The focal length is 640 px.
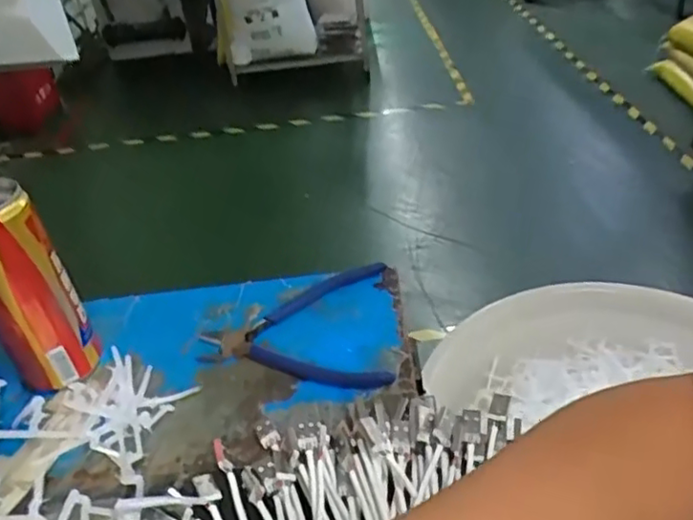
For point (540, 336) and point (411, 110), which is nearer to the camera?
point (540, 336)

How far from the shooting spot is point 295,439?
389 mm

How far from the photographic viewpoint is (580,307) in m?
0.948

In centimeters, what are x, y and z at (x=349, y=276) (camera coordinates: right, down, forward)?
(0.3, 1.4, 52.8)

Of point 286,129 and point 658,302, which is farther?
point 286,129

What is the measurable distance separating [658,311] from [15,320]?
0.824m

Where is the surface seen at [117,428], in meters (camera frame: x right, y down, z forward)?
(-0.146, 0.108, 0.417)

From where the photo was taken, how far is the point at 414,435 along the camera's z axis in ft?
1.248

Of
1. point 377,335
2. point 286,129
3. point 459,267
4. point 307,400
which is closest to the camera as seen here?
point 307,400

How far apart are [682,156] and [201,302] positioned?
6.823 feet

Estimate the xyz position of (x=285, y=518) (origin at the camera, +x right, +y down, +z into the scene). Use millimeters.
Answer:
(-34, 144, 360)

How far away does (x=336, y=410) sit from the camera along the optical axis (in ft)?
1.395

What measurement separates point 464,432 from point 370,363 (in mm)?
87

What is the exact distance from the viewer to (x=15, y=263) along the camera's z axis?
413 mm

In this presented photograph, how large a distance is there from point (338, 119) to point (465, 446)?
249.5cm

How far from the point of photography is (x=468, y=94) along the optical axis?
8.913 ft

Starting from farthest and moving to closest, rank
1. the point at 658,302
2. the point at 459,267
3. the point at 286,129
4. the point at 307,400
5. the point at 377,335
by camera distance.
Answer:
the point at 286,129 → the point at 459,267 → the point at 658,302 → the point at 377,335 → the point at 307,400

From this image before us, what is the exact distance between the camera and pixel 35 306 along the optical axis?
435mm

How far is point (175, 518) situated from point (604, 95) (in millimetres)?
2715

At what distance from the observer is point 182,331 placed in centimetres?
50.0

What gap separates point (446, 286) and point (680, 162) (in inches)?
38.41

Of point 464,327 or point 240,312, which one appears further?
point 464,327

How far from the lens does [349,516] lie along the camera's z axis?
13.88 inches
